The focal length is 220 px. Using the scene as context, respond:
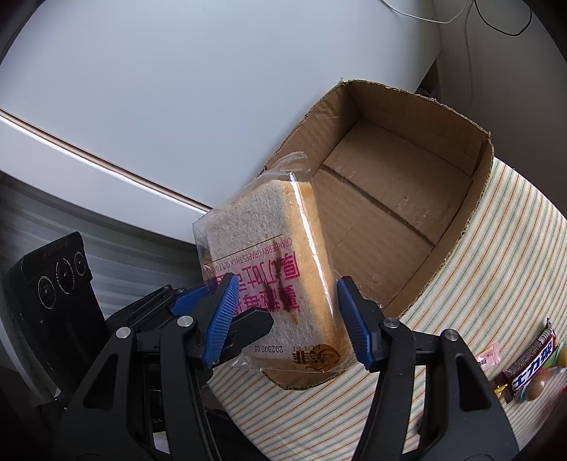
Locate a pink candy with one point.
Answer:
[489, 356]

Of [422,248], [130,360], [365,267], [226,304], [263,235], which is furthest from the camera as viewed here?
[365,267]

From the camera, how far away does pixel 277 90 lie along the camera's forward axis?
187 millimetres

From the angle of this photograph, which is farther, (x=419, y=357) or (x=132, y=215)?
(x=132, y=215)

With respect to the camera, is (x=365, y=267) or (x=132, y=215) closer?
(x=132, y=215)

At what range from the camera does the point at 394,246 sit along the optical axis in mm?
194

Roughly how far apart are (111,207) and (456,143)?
1.004 ft

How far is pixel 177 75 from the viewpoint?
5.04 inches

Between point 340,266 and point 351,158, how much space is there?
132 mm

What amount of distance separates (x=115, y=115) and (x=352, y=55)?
0.877ft

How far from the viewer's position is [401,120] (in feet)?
0.601

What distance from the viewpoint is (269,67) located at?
167 millimetres

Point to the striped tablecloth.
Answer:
[489, 284]

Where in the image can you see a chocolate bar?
[532,358]

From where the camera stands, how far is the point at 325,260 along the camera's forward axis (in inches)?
4.66

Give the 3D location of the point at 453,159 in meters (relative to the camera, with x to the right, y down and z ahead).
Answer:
(0.163, -0.064, 0.155)

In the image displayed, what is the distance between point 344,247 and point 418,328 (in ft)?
0.375

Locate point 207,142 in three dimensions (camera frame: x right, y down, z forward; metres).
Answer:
(-0.068, -0.074, 0.178)

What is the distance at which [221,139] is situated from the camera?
0.185m

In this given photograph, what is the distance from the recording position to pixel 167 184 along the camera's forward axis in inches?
6.83
